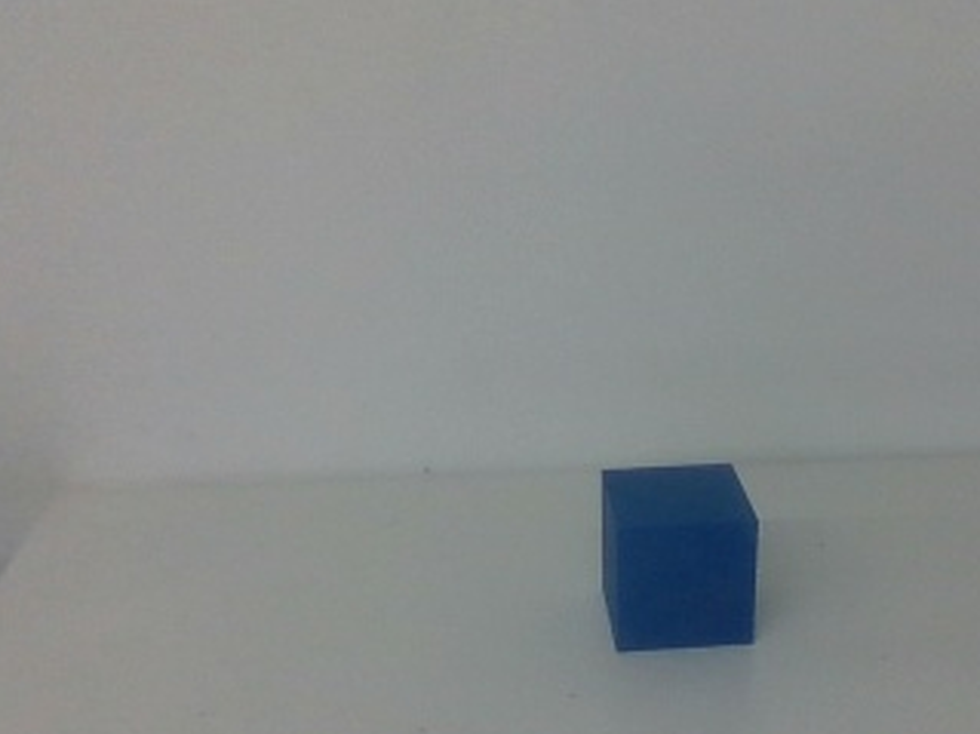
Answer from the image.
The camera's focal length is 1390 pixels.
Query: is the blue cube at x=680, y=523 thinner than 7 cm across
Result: Yes.
